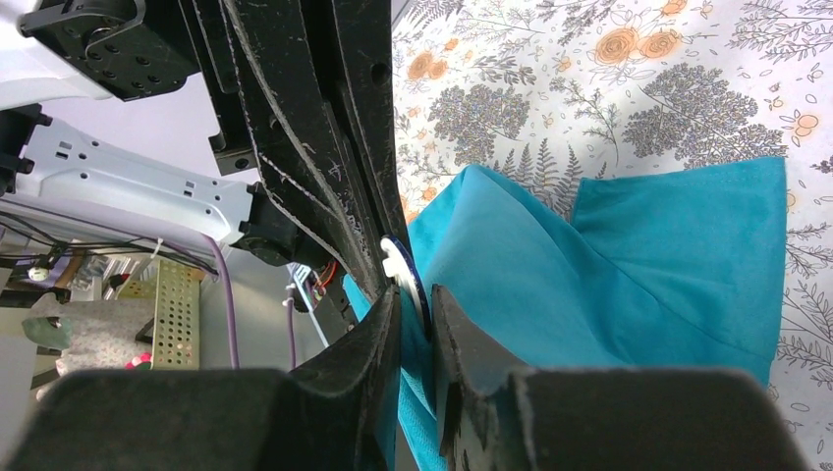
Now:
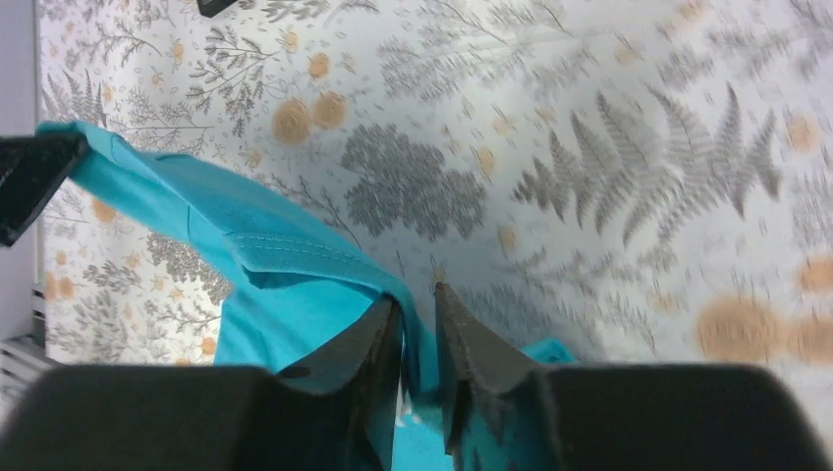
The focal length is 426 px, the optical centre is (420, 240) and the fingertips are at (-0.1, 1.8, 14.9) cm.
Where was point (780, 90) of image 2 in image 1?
out of view
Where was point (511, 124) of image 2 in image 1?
out of view
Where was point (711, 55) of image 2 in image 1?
out of view
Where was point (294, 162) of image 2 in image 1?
[599, 77]
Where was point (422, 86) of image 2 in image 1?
[774, 44]
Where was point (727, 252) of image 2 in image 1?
out of view
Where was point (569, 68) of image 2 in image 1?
out of view
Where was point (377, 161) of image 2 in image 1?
[682, 96]
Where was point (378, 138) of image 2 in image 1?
[695, 78]
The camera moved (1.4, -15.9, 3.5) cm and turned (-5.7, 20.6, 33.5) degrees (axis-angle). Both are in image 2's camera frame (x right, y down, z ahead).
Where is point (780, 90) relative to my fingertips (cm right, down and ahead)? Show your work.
In image 1: out of view, so can't triangulate
Depth ≈ 24.1 cm
Right of the camera ≈ 20.6 cm
Down from the camera ≈ -8.6 cm
From the fingertips = (right, down, depth) − fingertips = (20.6, -8.6, 24.1) − (-0.1, 1.8, 14.9) = (20.7, -10.4, 9.2) cm
Would closing now pinch that exact spot? no
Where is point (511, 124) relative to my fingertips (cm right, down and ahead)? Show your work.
In image 1: out of view, so can't triangulate
Depth ≈ 30.1 cm
Right of the camera = (x − centre x) × depth ÷ focal length = (511 − 420) × 30.1 ÷ 426 = 6.4 cm
Down from the camera = (y − centre y) × depth ÷ focal length = (124 − 240) × 30.1 ÷ 426 = -8.2 cm
From the fingertips = (right, down, depth) − fingertips = (6.4, -8.2, 30.1) − (-0.1, 1.8, 14.9) = (6.5, -10.0, 15.2) cm
Would closing now pinch that exact spot? no
